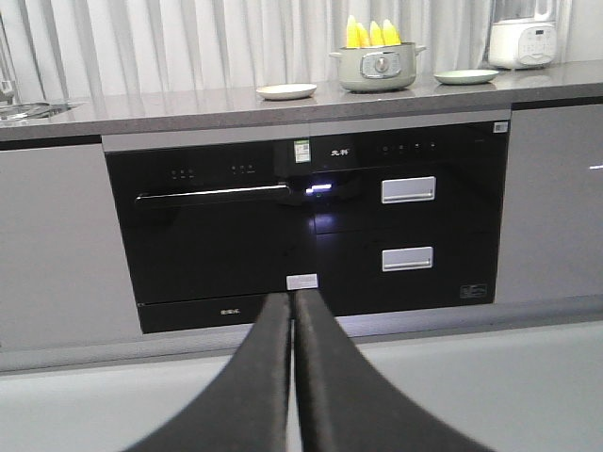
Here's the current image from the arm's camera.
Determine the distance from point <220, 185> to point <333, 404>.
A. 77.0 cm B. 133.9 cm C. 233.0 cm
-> B
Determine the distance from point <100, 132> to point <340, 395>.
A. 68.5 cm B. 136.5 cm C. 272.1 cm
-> B
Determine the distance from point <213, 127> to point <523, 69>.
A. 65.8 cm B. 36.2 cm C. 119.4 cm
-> C
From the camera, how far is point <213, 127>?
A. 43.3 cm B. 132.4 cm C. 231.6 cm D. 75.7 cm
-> B
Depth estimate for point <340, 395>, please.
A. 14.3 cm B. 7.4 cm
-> B
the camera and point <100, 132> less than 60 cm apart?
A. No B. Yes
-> A
